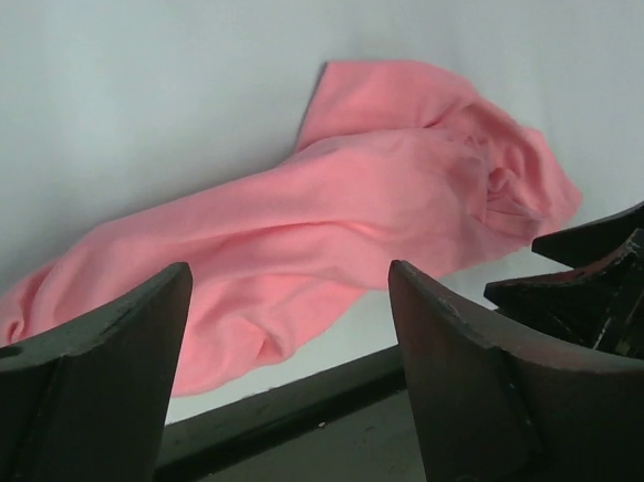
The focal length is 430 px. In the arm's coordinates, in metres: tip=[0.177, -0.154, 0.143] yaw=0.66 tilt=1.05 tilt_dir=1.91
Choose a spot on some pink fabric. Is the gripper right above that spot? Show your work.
Pink fabric: at (412, 169)
Going straight down, the gripper lands at: (201, 266)
Error right in the image ≈ 0.159 m
Error up in the image ≈ 0.070 m
Image right, in the arm's axes = (cos(yaw), sin(yaw)) = (cos(0.66), sin(0.66)) = (0.790, 0.613)
Image up, in the arm's axes = (-sin(yaw), cos(yaw)) = (-0.613, 0.790)
Move = error right × image right + error up × image up = 0.159 × (0.790, 0.613) + 0.070 × (-0.613, 0.790) = (0.083, 0.153) m
Goal = tip + move = (0.177, -0.154) + (0.083, 0.153) = (0.260, -0.001) m
Length of the move = √(0.083² + 0.153²) = 0.174 m
Lined up (within 0.02 m)? 0.174 ≥ 0.02, so no
